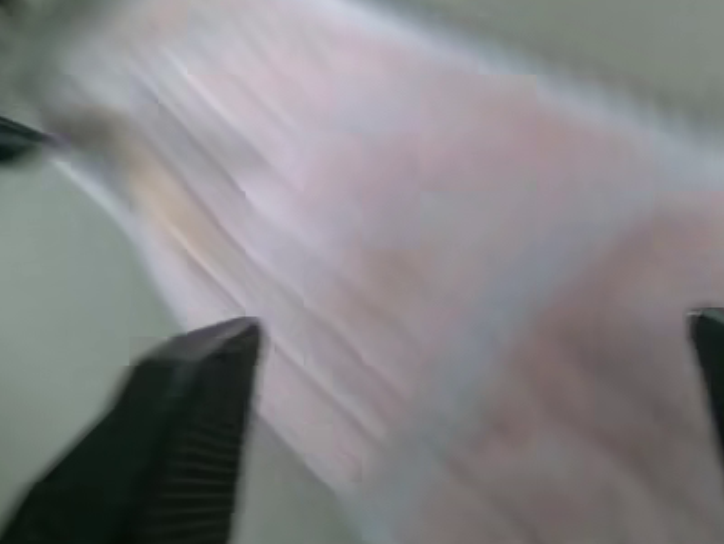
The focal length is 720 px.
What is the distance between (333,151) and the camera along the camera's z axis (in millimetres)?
194

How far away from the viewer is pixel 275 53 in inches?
8.80

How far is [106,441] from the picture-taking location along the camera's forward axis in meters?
0.07

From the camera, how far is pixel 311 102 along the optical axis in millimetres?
204

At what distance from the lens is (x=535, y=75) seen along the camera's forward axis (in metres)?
0.17

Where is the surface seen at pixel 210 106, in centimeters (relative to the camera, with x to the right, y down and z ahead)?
(-4.8, -5.2, 23.2)

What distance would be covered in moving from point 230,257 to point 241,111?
0.05 m

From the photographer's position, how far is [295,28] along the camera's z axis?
0.23m

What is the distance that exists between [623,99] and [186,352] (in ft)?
0.38

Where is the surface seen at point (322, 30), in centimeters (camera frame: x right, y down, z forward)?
(-1.1, -7.2, 21.7)

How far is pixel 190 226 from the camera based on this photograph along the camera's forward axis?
0.721ft

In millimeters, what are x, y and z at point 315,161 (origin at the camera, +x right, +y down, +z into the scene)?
(-12, -30, 196)

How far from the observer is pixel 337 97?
0.20 metres

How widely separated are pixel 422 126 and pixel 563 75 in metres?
0.04

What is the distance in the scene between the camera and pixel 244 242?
0.20 meters

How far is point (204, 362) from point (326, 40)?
154 mm
